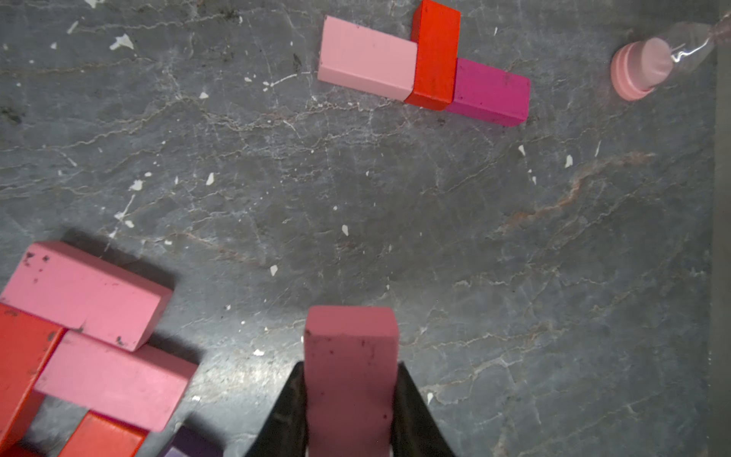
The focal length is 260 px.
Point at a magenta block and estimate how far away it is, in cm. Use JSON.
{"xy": [491, 92], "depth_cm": 17.5}
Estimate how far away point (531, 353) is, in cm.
20.3
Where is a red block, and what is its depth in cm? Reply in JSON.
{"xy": [351, 335], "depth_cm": 7.0}
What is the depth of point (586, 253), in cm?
21.6
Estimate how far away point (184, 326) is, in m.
0.147
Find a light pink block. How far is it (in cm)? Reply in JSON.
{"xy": [366, 59], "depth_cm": 15.5}
